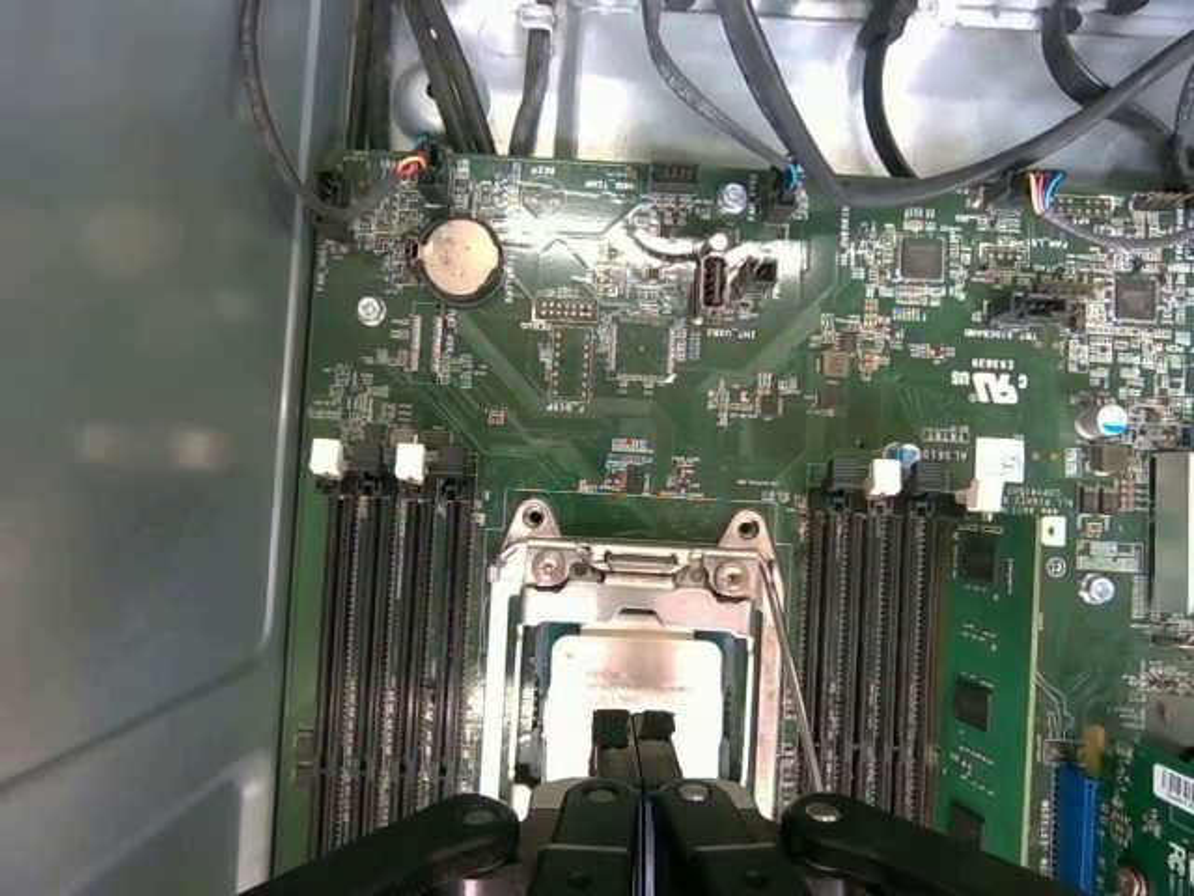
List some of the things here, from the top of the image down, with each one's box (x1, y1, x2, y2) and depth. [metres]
1. black cable: [239, 0, 401, 222], 0.167 m
2. black cable: [716, 0, 1194, 207], 0.145 m
3. black cable: [1041, 0, 1172, 174], 0.187 m
4. black cable: [422, 0, 496, 155], 0.208 m
5. black cable: [401, 0, 476, 153], 0.208 m
6. black cable: [858, 0, 918, 177], 0.204 m
7. black cable: [364, 0, 394, 151], 0.213 m
8. black cable: [509, 28, 552, 157], 0.211 m
9. green motherboard: [276, 155, 1194, 892], 0.195 m
10. black cable: [1039, 209, 1194, 252], 0.185 m
11. black RAM slot: [310, 495, 354, 855], 0.190 m
12. black RAM slot: [394, 498, 435, 818], 0.190 m
13. black RAM slot: [435, 500, 474, 799], 0.192 m
14. black RAM slot: [853, 502, 892, 805], 0.190 m
15. black RAM slot: [798, 510, 828, 791], 0.190 m
16. black RAM slot: [836, 510, 869, 795], 0.190 m
17. black RAM slot: [875, 513, 909, 812], 0.189 m
18. blue connector: [1054, 765, 1101, 894], 0.184 m

